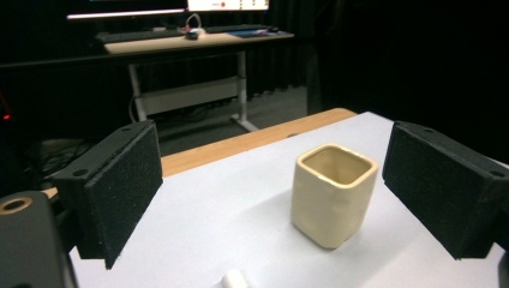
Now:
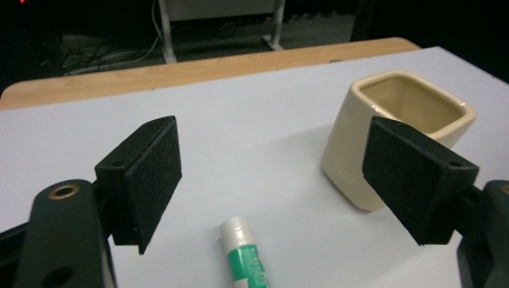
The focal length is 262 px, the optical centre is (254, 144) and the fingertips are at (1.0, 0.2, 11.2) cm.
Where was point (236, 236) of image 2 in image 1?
[234, 286]
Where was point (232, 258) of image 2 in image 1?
out of view
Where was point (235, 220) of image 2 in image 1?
[232, 272]
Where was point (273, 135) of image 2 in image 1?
[250, 203]
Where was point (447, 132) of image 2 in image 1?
[360, 181]
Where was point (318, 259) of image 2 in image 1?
out of view
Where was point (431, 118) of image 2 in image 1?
[357, 171]
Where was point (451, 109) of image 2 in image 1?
[364, 164]
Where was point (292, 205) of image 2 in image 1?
[274, 255]
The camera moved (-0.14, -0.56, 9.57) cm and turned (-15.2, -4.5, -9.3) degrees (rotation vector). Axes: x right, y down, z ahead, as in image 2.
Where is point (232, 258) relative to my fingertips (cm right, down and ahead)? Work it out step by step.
Same point in image 1: out of view, so can't triangulate
Depth ≈ 19.4 cm
Right of the camera = (x - centre x) * depth / focal length = (232 - 254) * 19.4 / 262 = -1.6 cm
Down from the camera = (y - centre y) * depth / focal length = (258 - 144) * 19.4 / 262 = 8.4 cm
Offset = (right, down, depth) - fingertips = (-1.6, 8.4, 19.4) - (1.0, 0.2, 11.2) = (-2.6, 8.2, 8.2) cm
Is that point where the fingertips would close? no
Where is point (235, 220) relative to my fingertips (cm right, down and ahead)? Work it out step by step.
Same point in image 1: (232, 272)
Lens distortion: small
Without the rotation = (232, 272) rotated by (15.2, 4.5, 9.3) degrees = (240, 191)
Parallax in y = 191 - 220 = -29 px
Pixels from centre = 191 - 144 = 47 px
Depth = (focal length * move down - pixels from centre * move ahead) / parallax = (262 * (-0.56) - 47 * 9.57) / (-29) = (-146.72 - 449.79) / (-29) = -596.51 / (-29) = 20.6 cm
Right of the camera = (x - centre x) * depth / focal length = (235 - 254) * 20.6 / 262 = -1.5 cm
Down from the camera = (y - centre y) * depth / focal length = (220 - 144) * 20.6 / 262 = 6.0 cm
Offset = (right, down, depth) - fingertips = (-1.5, 6.0, 20.6) - (1.0, 0.2, 11.2) = (-2.5, 5.8, 9.4) cm
Is that point where the fingertips would close? no
